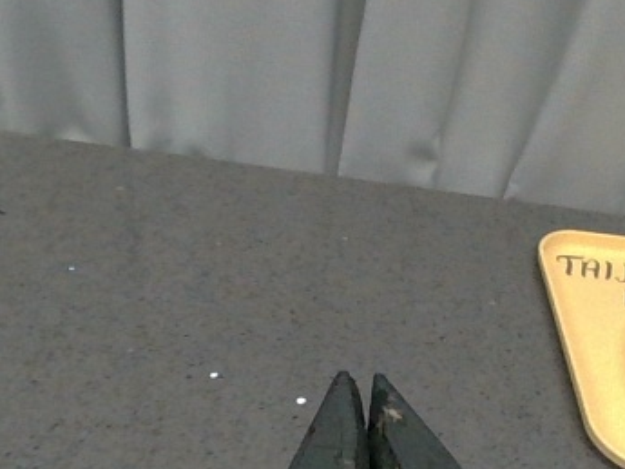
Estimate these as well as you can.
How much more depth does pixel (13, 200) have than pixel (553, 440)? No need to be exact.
154 mm
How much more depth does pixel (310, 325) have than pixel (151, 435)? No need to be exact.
86 mm
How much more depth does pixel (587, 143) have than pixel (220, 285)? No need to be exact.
85 mm
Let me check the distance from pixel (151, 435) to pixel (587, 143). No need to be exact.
400 mm
